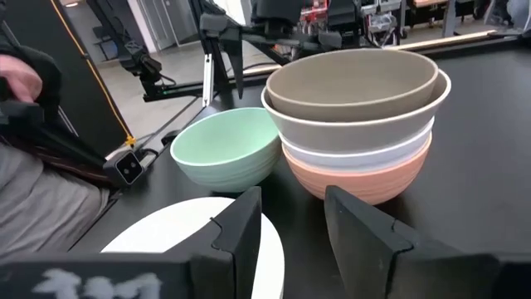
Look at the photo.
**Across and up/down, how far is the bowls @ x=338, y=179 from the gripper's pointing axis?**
right 4.5 cm, then down 3.6 cm

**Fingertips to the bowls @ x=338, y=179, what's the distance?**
10.2 cm

